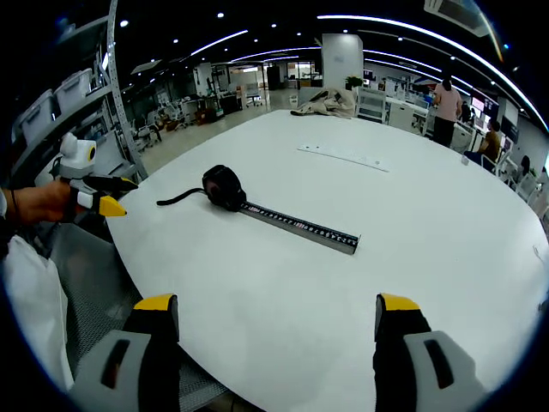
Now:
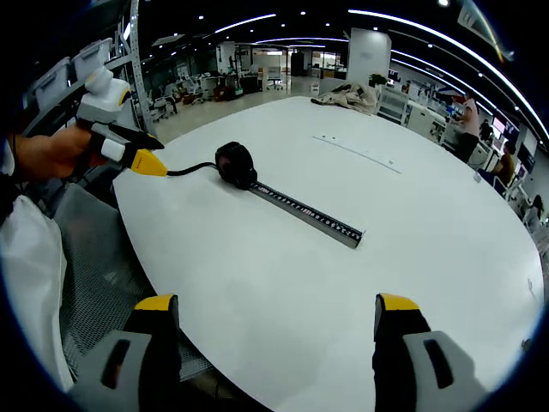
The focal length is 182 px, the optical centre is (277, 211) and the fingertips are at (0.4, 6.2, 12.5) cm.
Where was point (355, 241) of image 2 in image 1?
[351, 247]
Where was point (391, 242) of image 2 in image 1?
[387, 242]
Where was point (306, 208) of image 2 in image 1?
[299, 221]
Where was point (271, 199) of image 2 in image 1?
[263, 217]
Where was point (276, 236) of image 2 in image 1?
[272, 253]
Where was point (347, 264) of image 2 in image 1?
[345, 270]
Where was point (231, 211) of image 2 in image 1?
[223, 233]
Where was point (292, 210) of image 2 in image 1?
[285, 226]
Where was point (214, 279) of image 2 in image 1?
[213, 299]
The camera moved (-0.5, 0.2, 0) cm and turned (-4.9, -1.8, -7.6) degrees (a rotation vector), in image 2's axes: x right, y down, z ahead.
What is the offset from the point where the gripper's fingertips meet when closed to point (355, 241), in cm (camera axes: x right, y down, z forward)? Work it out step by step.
Match in image 1: (351, 247)
Lens distortion: small
With the camera's turn undone = (351, 247) rotated by (4.9, 1.8, 7.6) degrees = (352, 241)
Disparity in x = 352 - 355 = -3 px, too small to triangulate
Depth by eye ≈ 26.4 cm
Right of the camera ≈ 12.1 cm
Down from the camera ≈ 4.5 cm
From the fingertips = (right, down, depth) - fingertips = (12.1, 4.5, 26.4) - (0.4, 6.2, 12.5) = (11.7, -1.7, 13.9) cm
If I closed now, would that point be between the fingertips? no
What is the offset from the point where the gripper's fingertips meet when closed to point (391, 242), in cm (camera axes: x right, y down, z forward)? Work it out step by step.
Match in image 1: (387, 242)
Lens distortion: too large to triangulate
Depth by eye ≈ 27.6 cm
Right of the camera ≈ 20.3 cm
Down from the camera ≈ 5.5 cm
From the fingertips = (right, down, depth) - fingertips = (20.3, 5.5, 27.6) - (0.4, 6.2, 12.5) = (19.9, -0.7, 15.1) cm
If I closed now, would that point be between the fingertips? no
